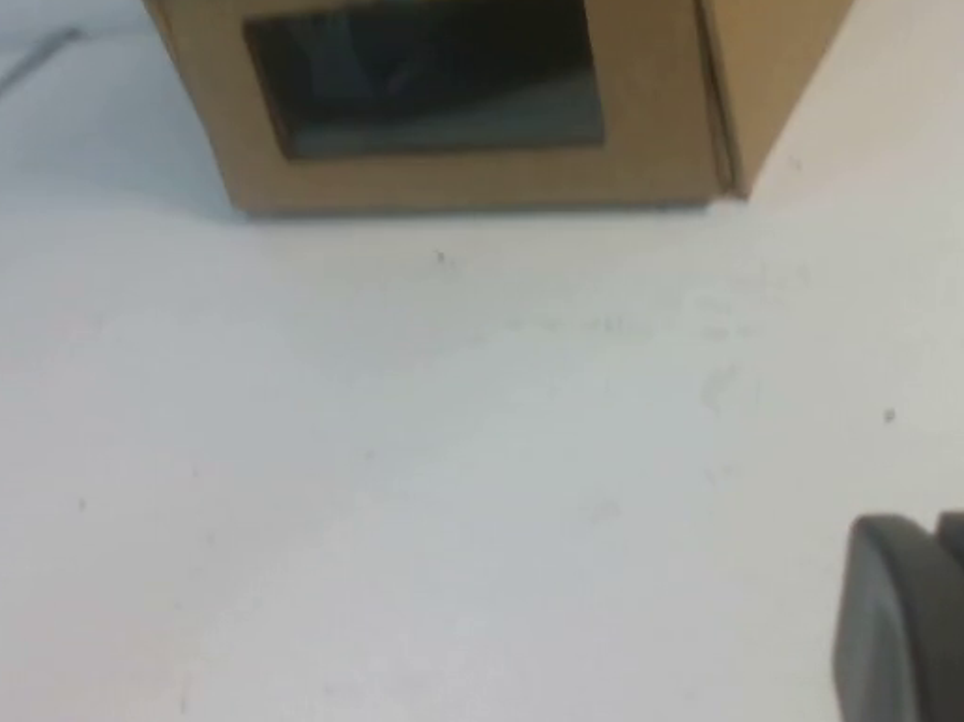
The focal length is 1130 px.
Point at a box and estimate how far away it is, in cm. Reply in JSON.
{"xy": [568, 64], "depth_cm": 49.4}
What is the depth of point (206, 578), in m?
0.391
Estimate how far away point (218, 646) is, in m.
0.362
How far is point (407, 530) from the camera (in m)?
0.382
